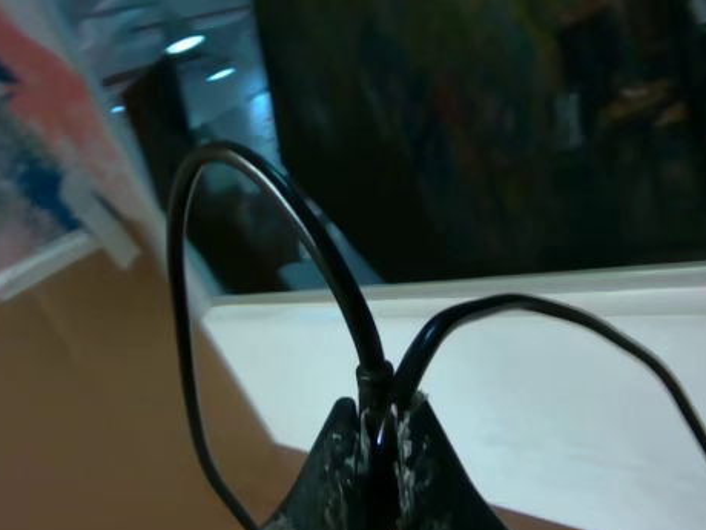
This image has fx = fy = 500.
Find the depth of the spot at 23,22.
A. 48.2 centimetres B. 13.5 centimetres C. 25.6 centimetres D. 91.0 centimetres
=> D
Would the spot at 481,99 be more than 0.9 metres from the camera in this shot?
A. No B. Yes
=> A
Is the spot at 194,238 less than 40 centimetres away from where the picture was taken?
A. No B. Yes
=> A
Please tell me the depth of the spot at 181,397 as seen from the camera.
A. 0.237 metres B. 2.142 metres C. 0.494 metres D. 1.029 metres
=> D
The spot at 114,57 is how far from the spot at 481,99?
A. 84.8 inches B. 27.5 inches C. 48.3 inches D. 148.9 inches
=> B
